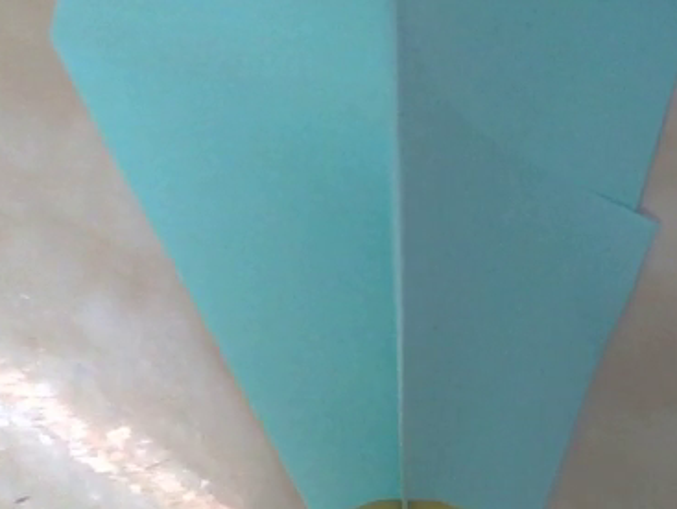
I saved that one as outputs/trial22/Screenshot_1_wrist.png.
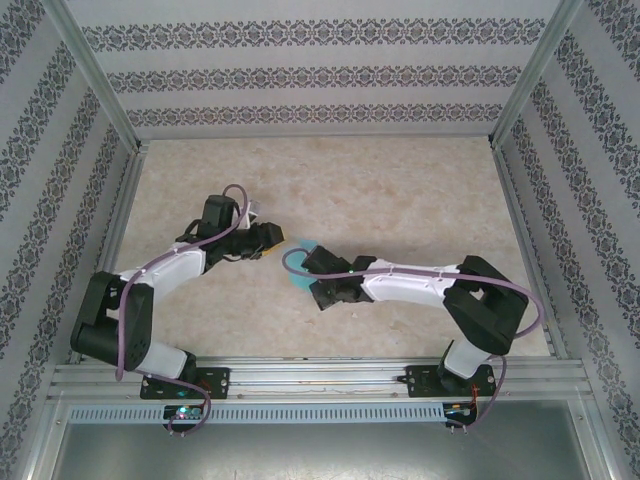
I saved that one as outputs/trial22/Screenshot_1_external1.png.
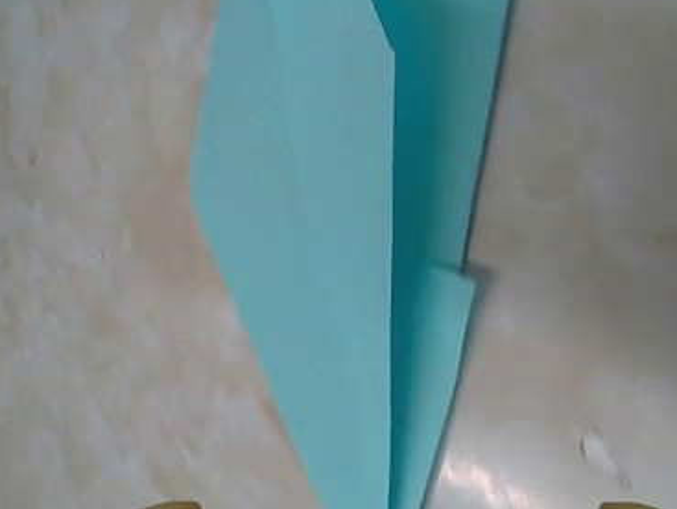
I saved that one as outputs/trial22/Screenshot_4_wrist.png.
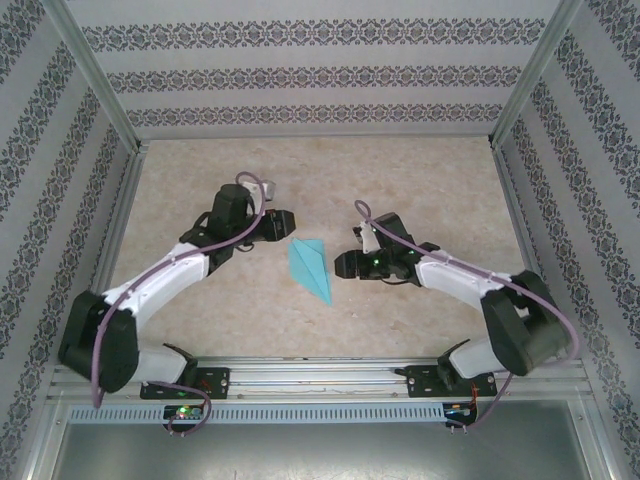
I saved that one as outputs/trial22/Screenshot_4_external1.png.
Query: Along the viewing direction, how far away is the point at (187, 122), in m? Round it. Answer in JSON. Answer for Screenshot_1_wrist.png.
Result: {"result_m": 0.12}
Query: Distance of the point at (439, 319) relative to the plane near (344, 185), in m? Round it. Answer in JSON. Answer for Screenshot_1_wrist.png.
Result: {"result_m": 0.03}
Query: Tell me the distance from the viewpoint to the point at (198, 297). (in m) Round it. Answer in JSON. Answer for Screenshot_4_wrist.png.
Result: {"result_m": 0.22}
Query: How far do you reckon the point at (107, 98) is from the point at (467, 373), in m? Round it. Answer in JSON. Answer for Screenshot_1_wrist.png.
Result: {"result_m": 0.07}
